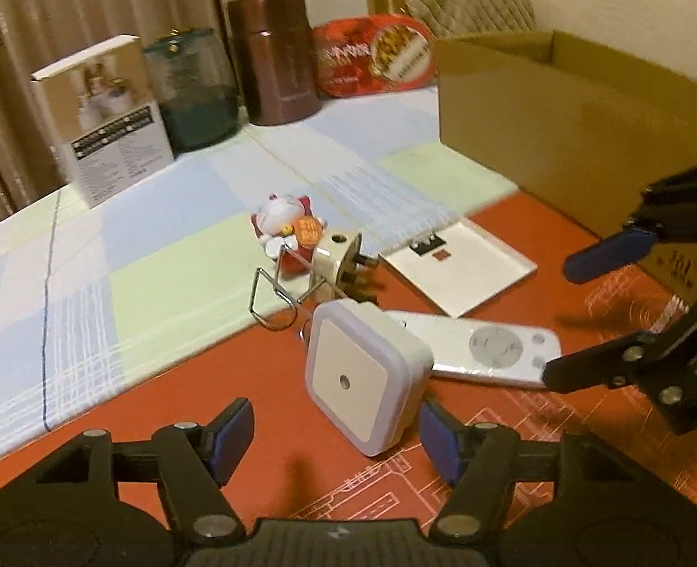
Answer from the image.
distance camera to the white square plug-in night light at [365, 375]: 18.3 centimeters
depth reading for the open brown cardboard box at [600, 113]: 25.4 centimeters
excess range of pixel [229, 74] relative to pixel [13, 466]: 31.7 centimeters
distance from the white square plug-in night light at [365, 375] to the open brown cardboard box at [600, 113]: 25.8 centimeters
the red mat at [214, 398] depth estimate: 23.9 centimeters
